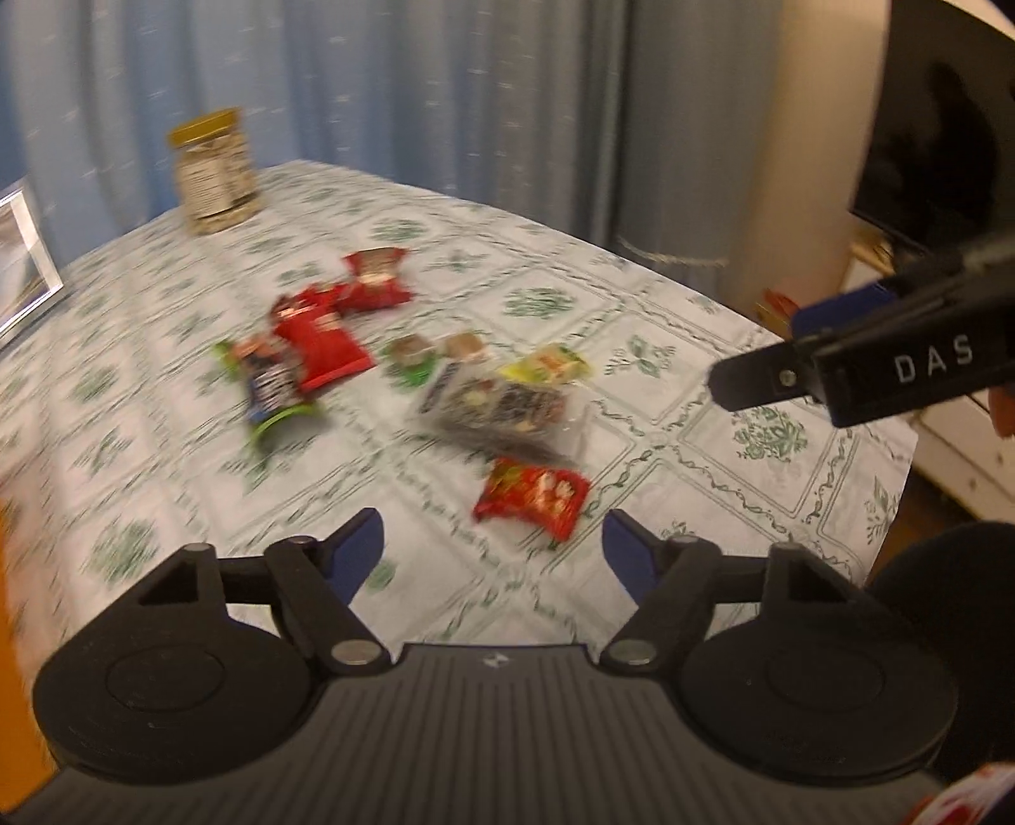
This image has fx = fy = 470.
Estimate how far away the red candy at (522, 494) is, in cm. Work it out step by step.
True size: about 4.2 cm
Opposite edges: (485, 485), (580, 509)
Size in pixels = sqrt((580 - 485)^2 + (509 - 485)^2) = 98 px
Distance = focal length * true size / size in pixels = 470 * 4.2 / 98 = 20.1 cm
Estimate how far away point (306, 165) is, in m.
0.65
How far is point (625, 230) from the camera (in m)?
1.30
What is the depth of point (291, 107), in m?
0.65
